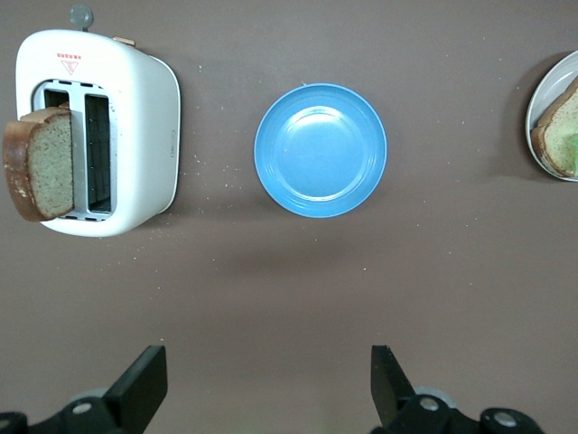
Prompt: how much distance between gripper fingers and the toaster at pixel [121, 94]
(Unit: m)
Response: 0.329 metres

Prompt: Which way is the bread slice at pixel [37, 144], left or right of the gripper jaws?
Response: Left

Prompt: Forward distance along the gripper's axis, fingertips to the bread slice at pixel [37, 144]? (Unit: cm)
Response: 16.9 centimetres

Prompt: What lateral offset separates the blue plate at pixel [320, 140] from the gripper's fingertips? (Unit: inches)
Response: 2.1 inches to the right

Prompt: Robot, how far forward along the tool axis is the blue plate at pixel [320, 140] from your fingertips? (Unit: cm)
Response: 38.7 centimetres

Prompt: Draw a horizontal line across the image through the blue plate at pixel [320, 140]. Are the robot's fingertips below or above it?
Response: Below

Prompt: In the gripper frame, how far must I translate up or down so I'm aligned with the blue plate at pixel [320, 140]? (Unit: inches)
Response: 6.0 inches up

